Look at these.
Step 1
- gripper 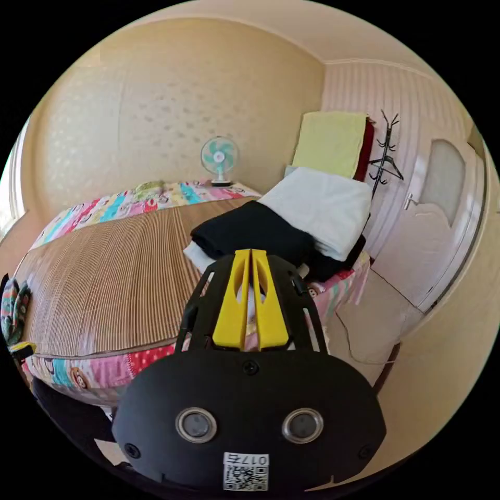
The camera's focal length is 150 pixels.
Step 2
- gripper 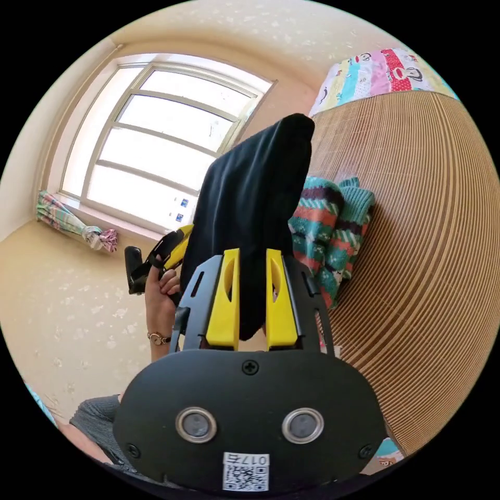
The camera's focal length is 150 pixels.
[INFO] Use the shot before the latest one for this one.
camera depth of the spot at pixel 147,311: 34 centimeters
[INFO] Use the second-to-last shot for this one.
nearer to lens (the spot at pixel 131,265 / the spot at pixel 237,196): The spot at pixel 131,265
